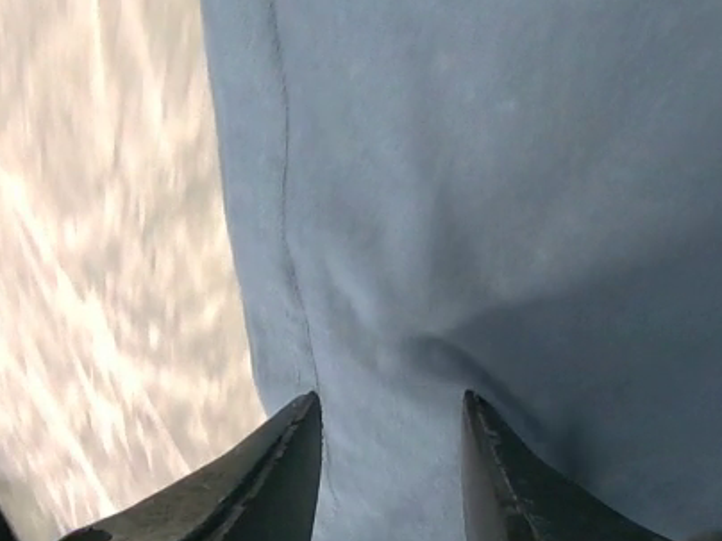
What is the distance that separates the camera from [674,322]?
11.1cm

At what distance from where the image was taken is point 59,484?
1.281ft

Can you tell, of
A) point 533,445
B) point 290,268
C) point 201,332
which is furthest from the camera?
point 201,332

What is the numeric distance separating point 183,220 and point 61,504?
0.285 metres

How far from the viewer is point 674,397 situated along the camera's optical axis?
0.380 ft

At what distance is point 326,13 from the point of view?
137 mm

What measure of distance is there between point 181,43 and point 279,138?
0.035 m

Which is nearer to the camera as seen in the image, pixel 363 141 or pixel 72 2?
pixel 363 141

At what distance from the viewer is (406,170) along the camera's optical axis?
13.8cm

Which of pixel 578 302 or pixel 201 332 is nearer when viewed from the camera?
pixel 578 302

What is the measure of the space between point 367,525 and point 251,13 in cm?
13.2

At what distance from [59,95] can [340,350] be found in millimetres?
120

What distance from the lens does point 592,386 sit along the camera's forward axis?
0.126 meters

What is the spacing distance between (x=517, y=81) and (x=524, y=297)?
0.128ft

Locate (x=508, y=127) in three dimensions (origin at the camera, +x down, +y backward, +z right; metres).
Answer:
(-0.024, -0.119, 0.025)

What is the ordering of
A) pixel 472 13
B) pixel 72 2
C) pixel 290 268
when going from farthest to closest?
pixel 72 2 > pixel 290 268 > pixel 472 13

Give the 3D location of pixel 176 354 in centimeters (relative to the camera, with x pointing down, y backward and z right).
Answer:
(2.8, -23.2, -6.0)

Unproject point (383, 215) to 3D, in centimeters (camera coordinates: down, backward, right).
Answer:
(-1.1, -14.6, 0.5)

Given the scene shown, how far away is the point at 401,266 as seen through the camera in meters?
0.147

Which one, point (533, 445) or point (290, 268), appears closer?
point (533, 445)

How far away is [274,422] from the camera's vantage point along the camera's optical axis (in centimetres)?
12.5

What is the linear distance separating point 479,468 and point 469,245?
45mm

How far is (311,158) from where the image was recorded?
0.154 m
